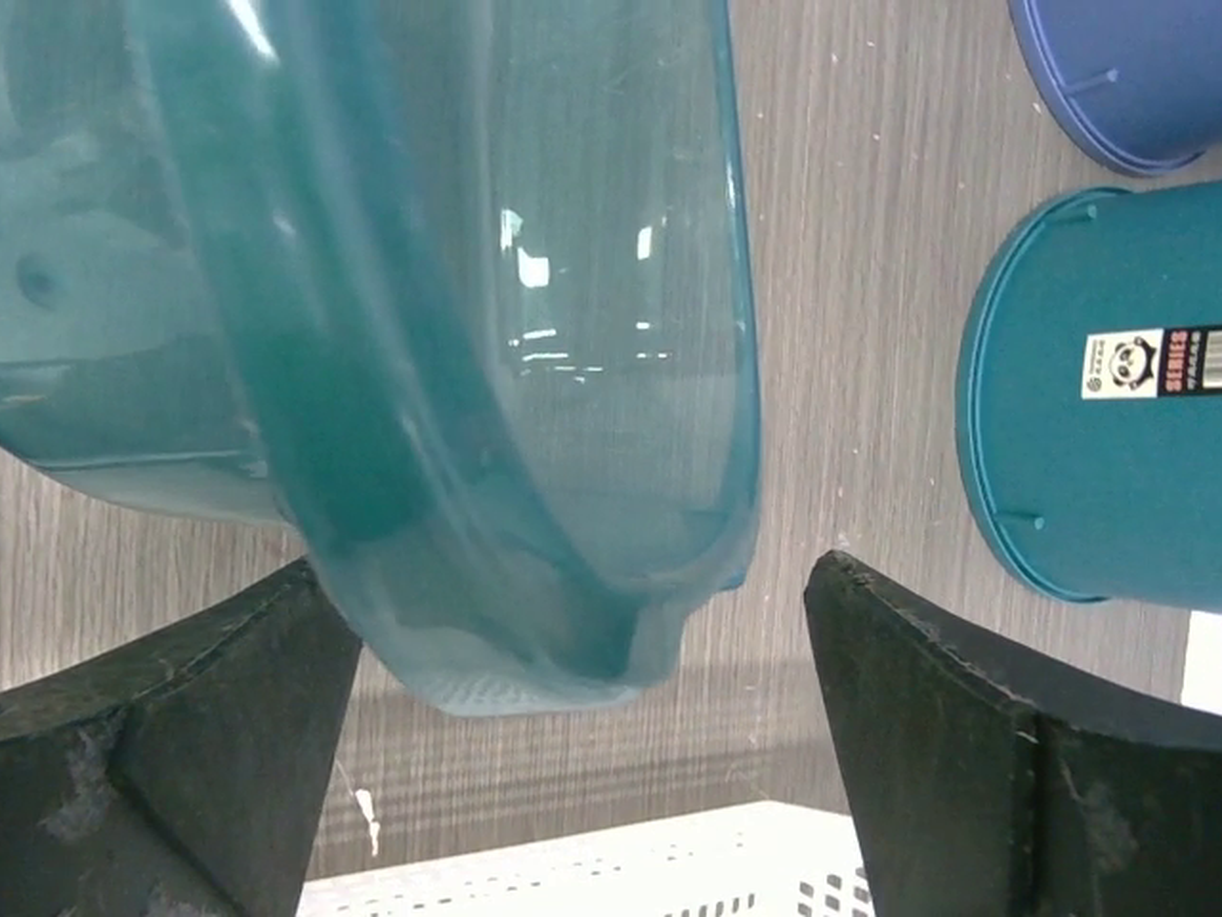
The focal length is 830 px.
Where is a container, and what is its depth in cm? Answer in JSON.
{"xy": [1190, 405], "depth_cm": 34.5}
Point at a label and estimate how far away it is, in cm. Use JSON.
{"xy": [1158, 362], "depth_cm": 35.6}
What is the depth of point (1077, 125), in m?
0.452
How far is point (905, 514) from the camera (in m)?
0.427
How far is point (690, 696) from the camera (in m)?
0.372
